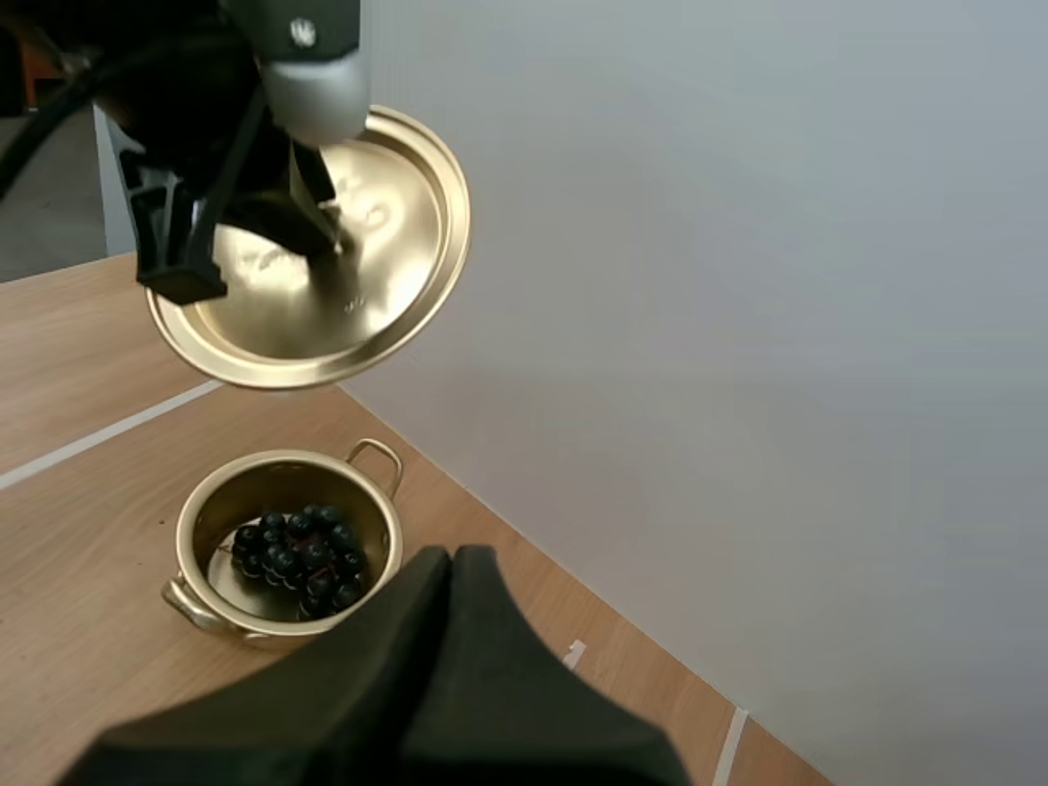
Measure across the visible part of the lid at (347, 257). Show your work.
Actual size ≈ 16.4 cm
Endpoints: (202, 370), (460, 170)
Apparent size = √((460 − 202)² + (370 − 170)²) = 326 px
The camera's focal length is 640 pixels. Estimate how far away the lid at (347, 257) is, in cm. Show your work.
Distance = focal length × actual size / apparent size = 640 × 16.4 / 326 = 32.2 cm
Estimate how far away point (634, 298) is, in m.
0.48
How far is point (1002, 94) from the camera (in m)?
0.33
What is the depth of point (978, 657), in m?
0.46
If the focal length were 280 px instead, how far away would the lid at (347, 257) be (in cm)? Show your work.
Distance = focal length × actual size / apparent size = 280 × 16.4 / 326 = 14.1 cm
